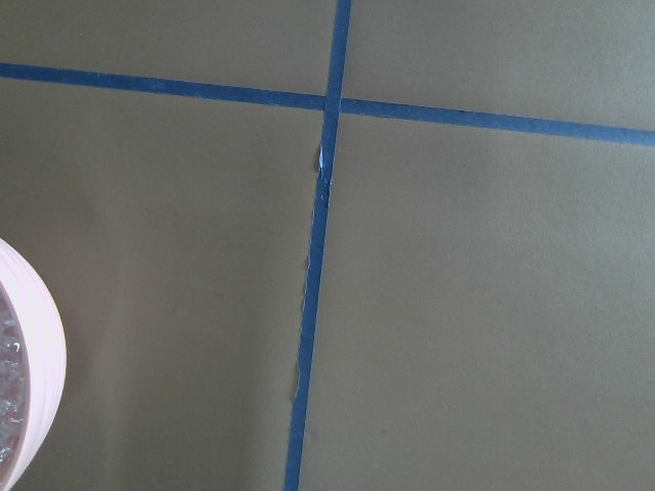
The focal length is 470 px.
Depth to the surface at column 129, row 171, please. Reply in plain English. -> It's about 0.325 metres away.
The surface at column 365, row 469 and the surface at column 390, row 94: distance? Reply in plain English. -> Best guess: 0.260 metres.
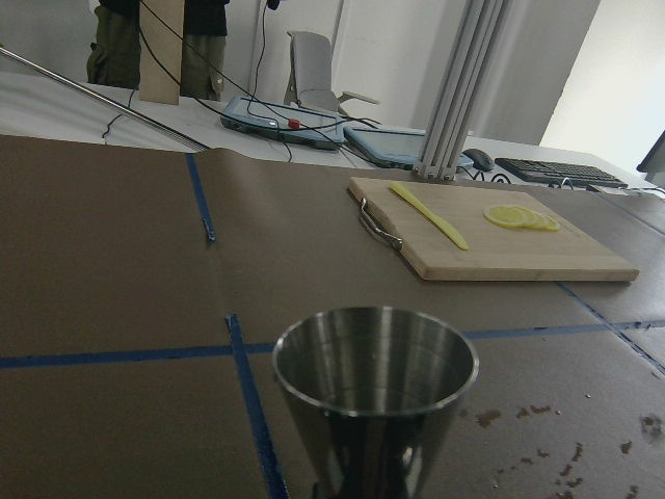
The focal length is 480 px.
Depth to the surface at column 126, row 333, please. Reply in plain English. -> It's about 0.357 metres away.
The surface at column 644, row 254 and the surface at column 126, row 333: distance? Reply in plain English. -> Best guess: 0.715 metres.
